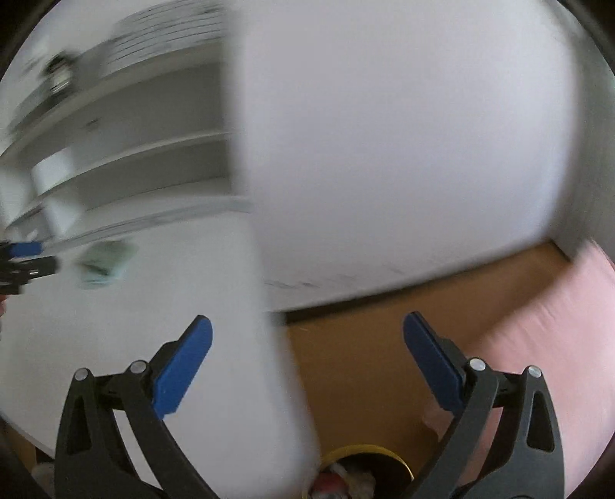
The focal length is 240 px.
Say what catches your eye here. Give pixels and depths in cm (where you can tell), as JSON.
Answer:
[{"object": "bin", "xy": [365, 450]}, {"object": "brown floor", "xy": [358, 365], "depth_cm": 83.0}, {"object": "white wall", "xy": [404, 154], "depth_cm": 63.1}, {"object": "desk", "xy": [135, 346]}]

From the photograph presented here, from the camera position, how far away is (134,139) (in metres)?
0.395

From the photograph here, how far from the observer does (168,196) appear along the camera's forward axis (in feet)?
1.422

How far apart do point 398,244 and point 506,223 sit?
85.4 cm

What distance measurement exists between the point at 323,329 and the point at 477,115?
109.5cm

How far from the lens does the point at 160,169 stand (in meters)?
0.457

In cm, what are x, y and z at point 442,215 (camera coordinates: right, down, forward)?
(54.2, -15.1, 82.6)

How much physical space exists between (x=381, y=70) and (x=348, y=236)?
53.1 centimetres

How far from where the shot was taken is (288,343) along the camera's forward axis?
92.8 cm

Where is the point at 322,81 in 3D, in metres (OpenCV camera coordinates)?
(0.037, -0.412, 0.458)

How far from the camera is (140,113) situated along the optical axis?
1.204 ft

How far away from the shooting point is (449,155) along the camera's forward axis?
67.0cm

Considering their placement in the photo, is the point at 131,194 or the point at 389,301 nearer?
the point at 131,194

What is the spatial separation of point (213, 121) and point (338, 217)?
448 mm

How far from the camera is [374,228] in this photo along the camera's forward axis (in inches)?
30.46

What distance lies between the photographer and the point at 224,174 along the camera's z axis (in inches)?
20.32

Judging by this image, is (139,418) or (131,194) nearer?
(139,418)

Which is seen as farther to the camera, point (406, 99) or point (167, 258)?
point (406, 99)
